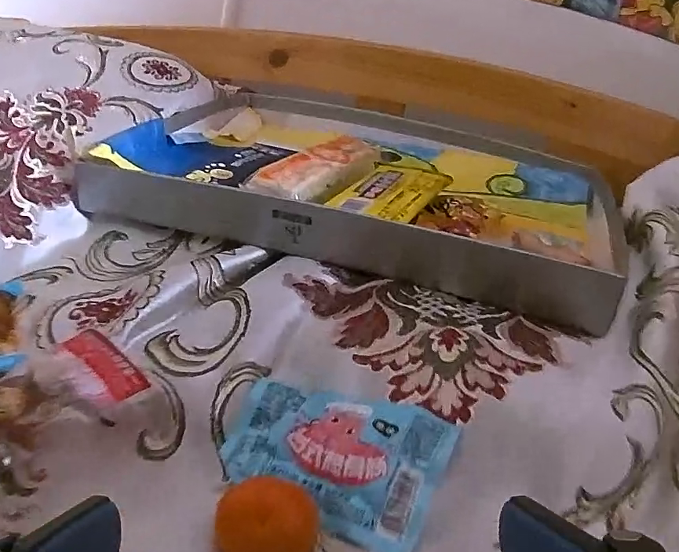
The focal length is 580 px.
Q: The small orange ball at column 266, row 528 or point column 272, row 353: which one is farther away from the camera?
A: point column 272, row 353
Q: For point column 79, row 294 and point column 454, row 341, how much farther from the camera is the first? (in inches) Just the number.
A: 1.9
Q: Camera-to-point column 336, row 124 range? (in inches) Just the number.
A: 21.5
